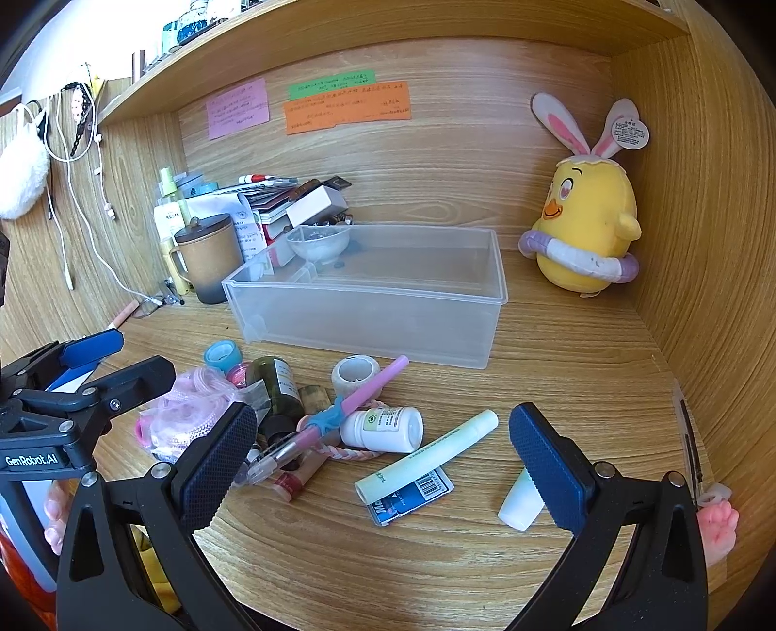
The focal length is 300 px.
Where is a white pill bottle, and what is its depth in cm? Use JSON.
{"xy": [382, 429], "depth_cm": 17.2}
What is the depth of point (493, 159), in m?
0.375
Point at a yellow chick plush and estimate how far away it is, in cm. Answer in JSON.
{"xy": [587, 227], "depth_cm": 25.6}
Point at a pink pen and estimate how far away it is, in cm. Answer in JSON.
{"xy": [335, 413], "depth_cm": 18.4}
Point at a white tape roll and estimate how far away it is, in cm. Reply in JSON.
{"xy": [355, 372], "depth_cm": 23.7}
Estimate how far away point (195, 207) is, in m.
0.374
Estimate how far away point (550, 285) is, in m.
0.354
